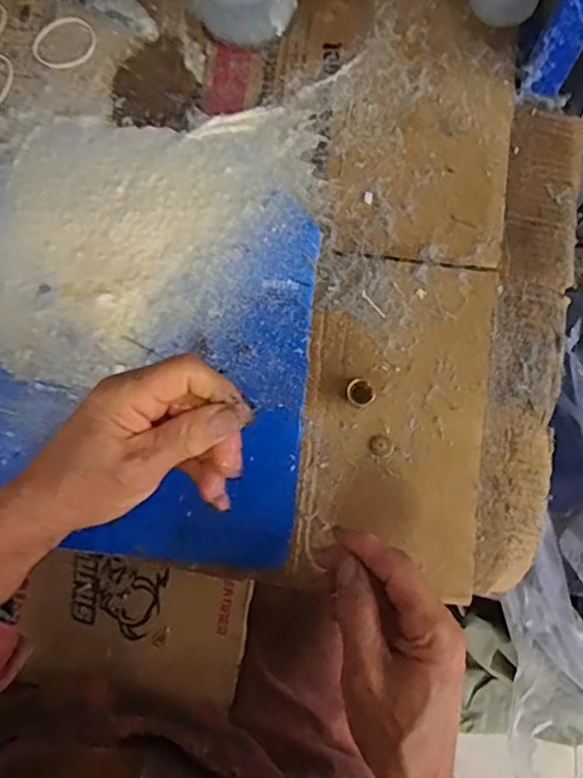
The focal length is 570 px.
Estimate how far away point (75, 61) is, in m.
0.485
